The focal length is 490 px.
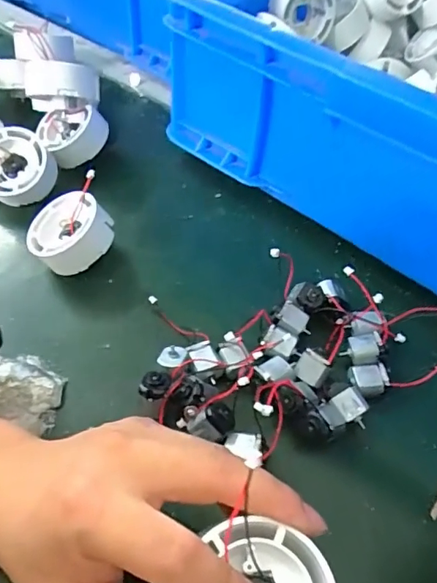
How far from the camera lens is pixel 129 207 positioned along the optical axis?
0.398m

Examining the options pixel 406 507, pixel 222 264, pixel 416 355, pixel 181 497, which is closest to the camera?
pixel 181 497

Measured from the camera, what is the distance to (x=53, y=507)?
169 millimetres

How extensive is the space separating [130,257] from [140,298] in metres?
0.039

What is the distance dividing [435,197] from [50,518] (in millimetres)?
266

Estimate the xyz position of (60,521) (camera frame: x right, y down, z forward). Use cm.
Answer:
(-5.3, 7.7, 16.5)

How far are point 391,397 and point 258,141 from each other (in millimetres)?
207

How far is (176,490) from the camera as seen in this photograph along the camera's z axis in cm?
17.9

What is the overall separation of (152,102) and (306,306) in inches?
10.92

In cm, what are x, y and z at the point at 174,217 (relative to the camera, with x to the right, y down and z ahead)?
(-3.6, -6.0, 40.0)

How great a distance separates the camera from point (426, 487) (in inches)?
10.88

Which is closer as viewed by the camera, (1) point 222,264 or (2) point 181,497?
(2) point 181,497

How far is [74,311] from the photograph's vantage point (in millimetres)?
340

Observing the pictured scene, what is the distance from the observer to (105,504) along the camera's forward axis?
166mm

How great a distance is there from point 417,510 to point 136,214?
0.926 ft

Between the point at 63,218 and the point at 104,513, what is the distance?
9.30 inches

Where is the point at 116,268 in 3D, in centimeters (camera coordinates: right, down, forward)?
(-7.4, -1.7, 36.0)

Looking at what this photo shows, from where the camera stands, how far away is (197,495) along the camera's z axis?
0.181 m

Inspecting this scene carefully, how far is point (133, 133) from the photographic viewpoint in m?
0.448

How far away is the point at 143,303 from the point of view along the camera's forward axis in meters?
0.340

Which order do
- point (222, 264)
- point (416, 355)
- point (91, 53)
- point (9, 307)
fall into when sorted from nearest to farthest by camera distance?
point (416, 355)
point (9, 307)
point (222, 264)
point (91, 53)

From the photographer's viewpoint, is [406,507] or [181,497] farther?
[406,507]

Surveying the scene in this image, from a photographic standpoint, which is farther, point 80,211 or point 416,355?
point 80,211
